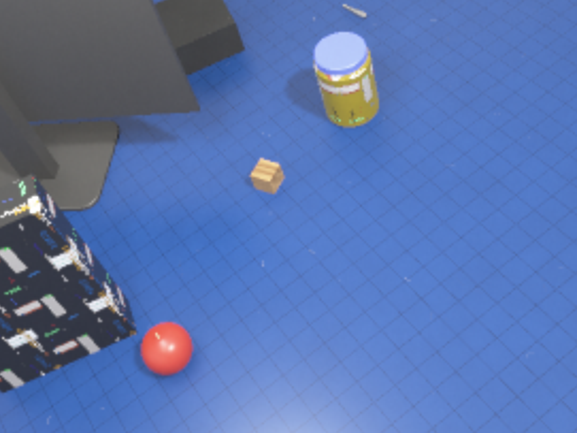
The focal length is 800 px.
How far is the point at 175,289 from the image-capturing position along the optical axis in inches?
42.40

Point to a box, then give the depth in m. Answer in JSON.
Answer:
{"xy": [201, 26], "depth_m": 1.265}

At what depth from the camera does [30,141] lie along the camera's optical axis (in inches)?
45.38

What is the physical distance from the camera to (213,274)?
1.077m

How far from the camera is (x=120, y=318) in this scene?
3.325ft

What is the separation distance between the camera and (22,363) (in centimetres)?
100.9

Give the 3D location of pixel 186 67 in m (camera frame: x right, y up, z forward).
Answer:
(-0.168, 0.244, 1.285)

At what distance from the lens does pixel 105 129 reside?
49.51 inches

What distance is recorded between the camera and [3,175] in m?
1.247

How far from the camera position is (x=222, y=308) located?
3.432ft

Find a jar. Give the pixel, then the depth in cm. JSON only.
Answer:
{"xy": [345, 79], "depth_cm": 107.9}
